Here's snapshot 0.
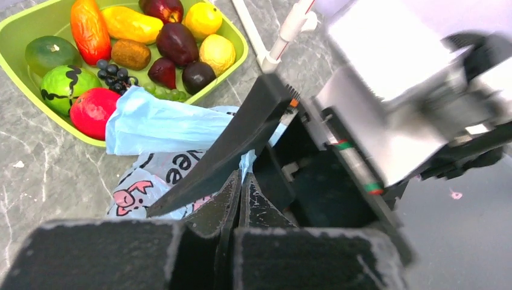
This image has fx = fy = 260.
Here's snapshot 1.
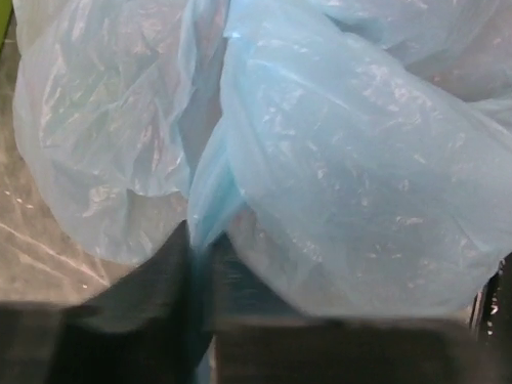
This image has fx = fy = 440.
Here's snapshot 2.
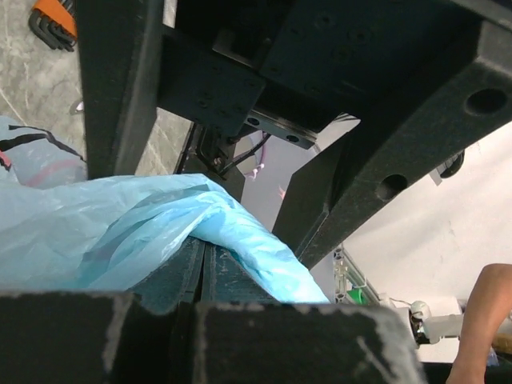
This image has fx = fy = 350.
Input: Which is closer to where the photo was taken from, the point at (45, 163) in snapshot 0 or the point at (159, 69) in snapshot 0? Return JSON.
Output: {"result": "point at (45, 163) in snapshot 0"}
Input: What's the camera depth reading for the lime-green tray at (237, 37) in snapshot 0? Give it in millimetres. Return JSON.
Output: {"result_mm": 523}
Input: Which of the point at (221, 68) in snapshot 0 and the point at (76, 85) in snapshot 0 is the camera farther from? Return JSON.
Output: {"result": "point at (221, 68) in snapshot 0"}
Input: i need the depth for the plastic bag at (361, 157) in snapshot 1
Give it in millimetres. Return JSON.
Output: {"result_mm": 110}
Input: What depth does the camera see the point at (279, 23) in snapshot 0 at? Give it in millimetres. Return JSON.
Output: {"result_mm": 693}
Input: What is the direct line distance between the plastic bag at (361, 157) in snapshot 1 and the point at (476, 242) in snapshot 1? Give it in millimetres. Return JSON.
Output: {"result_mm": 37}
